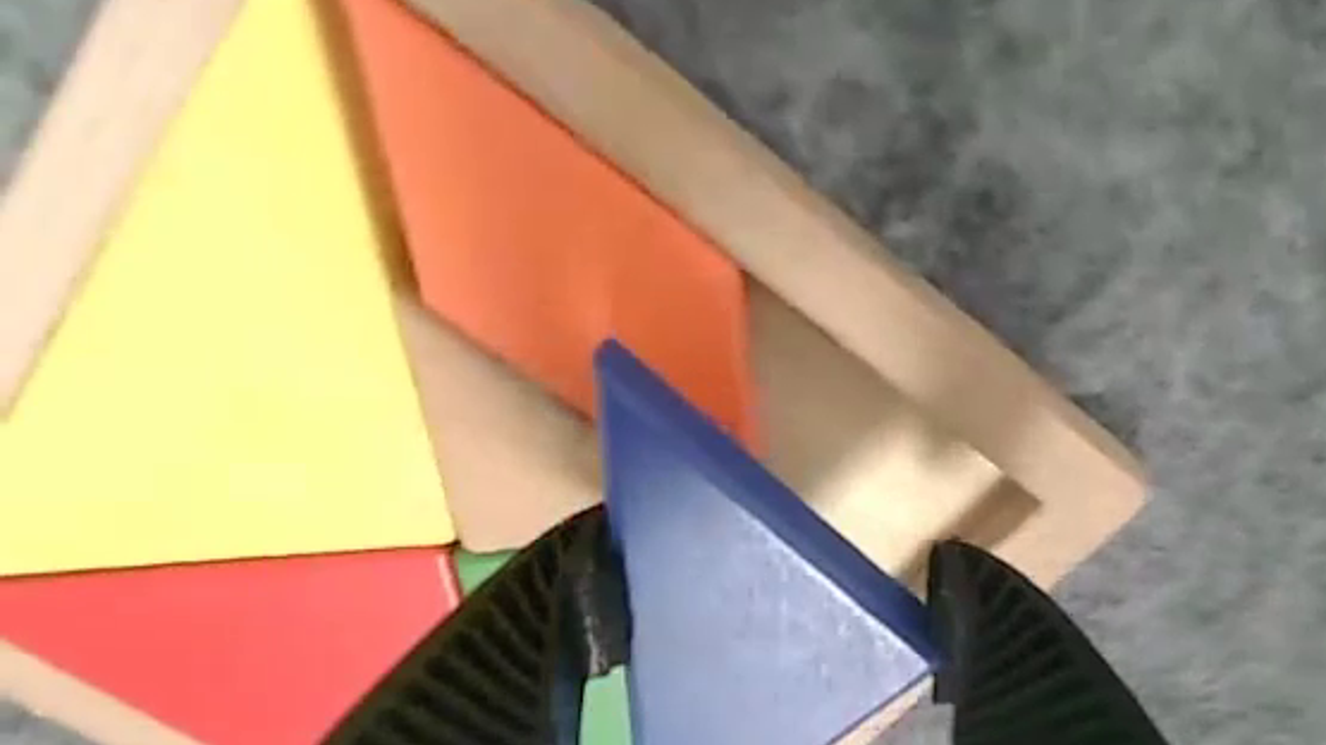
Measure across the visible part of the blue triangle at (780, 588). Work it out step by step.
Physical size ≈ 2.9 cm
Edge pixels: (632, 605), (886, 577)
Size in pixels = √((886 − 632)² + (605 − 577)²) = 256 px
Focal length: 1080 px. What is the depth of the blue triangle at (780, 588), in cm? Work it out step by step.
Distance from the camera = focal length × physical size ÷ size in pixels = 1080 × 2.9 ÷ 256 = 12.2 cm
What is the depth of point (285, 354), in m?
0.139
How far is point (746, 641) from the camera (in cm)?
12.2
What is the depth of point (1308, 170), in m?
0.127
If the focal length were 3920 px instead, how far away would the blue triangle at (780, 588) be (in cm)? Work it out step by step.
Distance from the camera = focal length × physical size ÷ size in pixels = 3920 × 2.9 ÷ 256 = 44.4 cm
